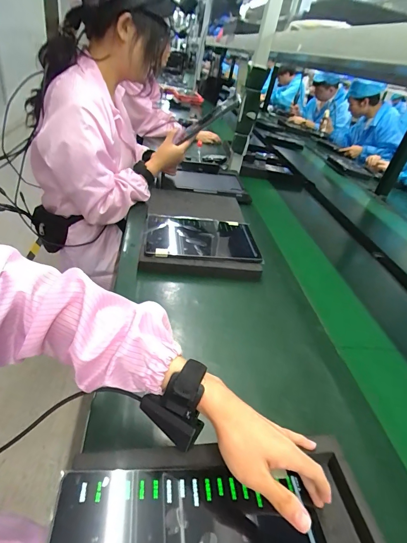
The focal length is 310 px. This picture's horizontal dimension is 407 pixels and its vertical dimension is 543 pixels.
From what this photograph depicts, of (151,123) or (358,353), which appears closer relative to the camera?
(358,353)

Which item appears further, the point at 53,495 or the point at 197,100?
the point at 197,100

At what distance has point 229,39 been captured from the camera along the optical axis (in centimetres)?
149.2

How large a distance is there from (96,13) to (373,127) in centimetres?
190.0

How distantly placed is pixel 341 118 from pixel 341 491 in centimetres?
264.8

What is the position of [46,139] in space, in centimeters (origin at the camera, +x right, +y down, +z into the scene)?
(-36.4, -30.7, 71.5)

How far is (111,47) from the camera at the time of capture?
2.404ft

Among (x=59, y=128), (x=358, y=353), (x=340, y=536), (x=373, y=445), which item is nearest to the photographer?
(x=340, y=536)

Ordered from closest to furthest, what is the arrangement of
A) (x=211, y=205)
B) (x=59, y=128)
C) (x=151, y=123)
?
(x=59, y=128) < (x=211, y=205) < (x=151, y=123)

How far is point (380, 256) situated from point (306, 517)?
769mm

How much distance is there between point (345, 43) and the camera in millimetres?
546

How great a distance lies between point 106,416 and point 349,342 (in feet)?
1.479

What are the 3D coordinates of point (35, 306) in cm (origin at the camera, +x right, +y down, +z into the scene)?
(-16.8, 3.5, 30.7)

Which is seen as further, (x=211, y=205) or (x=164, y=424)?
(x=211, y=205)

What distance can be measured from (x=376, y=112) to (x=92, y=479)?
7.774 ft

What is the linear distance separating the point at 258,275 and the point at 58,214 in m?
0.617

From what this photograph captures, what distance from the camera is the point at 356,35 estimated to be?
0.533 meters

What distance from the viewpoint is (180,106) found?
215.0 centimetres

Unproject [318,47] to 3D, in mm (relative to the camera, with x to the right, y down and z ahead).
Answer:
(242, -470, 647)

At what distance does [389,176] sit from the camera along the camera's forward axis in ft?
4.261

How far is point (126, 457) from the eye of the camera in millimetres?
319

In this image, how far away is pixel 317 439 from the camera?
364mm

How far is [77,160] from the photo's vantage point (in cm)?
73.0
